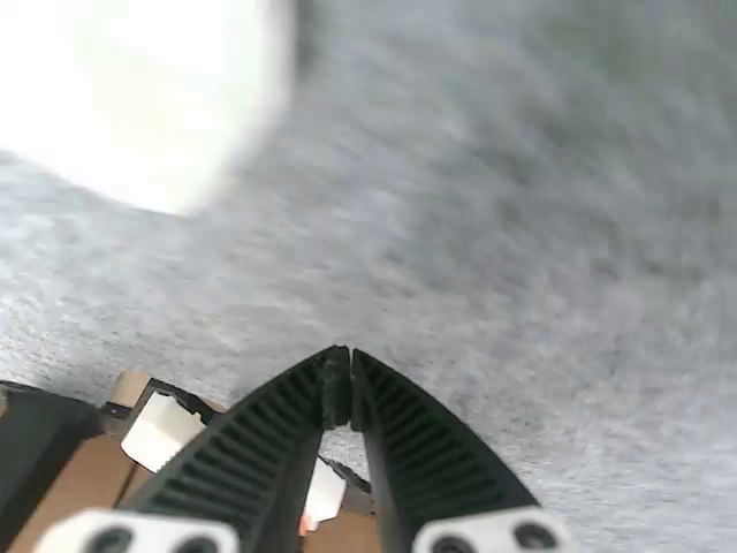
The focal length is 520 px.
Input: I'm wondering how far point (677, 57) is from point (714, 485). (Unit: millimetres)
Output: 139
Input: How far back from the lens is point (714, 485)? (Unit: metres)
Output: 0.16
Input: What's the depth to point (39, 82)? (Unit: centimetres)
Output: 11
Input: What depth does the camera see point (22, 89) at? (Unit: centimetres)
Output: 12
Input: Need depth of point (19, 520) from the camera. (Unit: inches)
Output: 10
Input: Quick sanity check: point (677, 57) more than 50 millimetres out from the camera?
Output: Yes.
